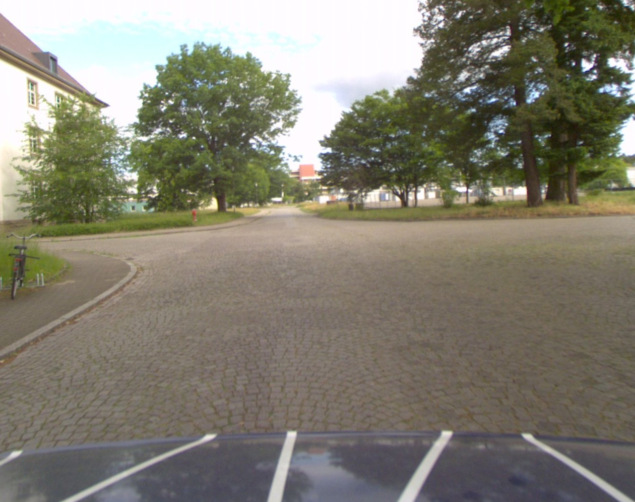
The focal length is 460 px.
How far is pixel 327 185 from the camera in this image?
145 feet

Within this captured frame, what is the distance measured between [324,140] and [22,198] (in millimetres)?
26452

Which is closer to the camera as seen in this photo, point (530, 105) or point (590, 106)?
point (530, 105)

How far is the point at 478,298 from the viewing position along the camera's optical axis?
7.44m

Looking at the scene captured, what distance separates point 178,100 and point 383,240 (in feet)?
102

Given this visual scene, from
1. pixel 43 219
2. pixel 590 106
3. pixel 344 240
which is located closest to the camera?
pixel 344 240

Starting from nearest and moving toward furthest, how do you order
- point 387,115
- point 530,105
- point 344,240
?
point 344,240 → point 530,105 → point 387,115

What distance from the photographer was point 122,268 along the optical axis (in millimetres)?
12840

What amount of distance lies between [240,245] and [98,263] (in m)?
4.83

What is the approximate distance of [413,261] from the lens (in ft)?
37.6

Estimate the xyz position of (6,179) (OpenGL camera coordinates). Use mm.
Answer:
(-20222, 4592, -28247)

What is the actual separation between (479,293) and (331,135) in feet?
133

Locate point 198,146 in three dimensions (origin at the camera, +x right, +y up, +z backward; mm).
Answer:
(-10991, 9619, -40668)

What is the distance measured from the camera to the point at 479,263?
10792 millimetres

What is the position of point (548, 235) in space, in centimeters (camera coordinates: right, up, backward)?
(795, 61, -1646)

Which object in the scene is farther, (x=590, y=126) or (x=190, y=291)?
(x=590, y=126)

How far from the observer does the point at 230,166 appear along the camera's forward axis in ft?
148

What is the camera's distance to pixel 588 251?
41.6 feet

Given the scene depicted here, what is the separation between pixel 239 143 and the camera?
45.1 metres

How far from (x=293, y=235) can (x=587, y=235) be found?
35.6ft

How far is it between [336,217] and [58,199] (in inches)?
787

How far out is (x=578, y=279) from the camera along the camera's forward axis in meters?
9.10

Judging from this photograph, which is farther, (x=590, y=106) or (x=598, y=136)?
(x=598, y=136)
